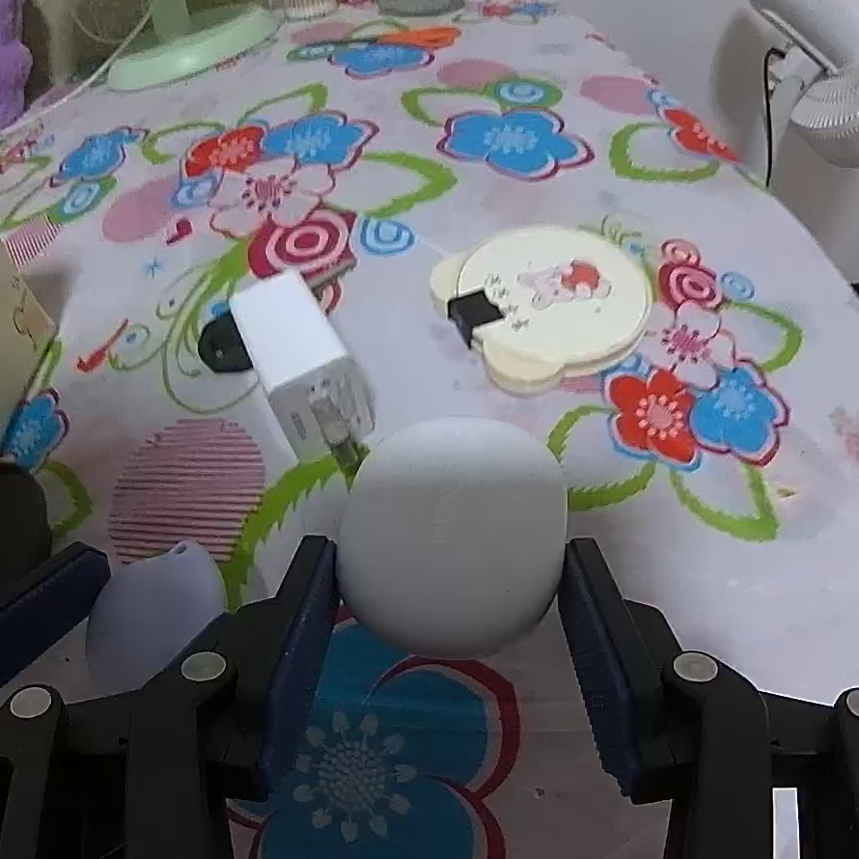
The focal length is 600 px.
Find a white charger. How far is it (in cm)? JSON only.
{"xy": [317, 389], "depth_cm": 16.4}
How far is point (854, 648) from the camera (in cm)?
13.3
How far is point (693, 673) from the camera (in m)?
0.074
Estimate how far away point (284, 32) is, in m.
0.459
